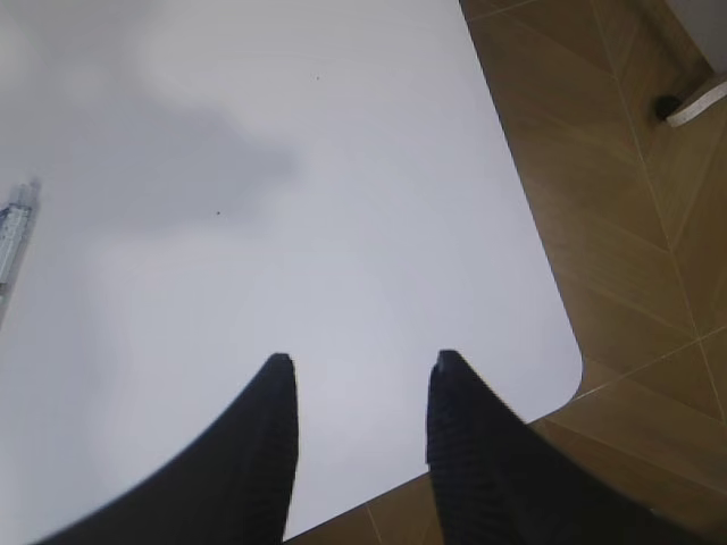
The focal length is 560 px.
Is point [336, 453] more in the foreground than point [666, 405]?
Yes.

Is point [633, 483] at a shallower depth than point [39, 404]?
No.

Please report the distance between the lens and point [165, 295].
12.8 inches.

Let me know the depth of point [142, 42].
12.6 inches.

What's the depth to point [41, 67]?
12.2 inches.

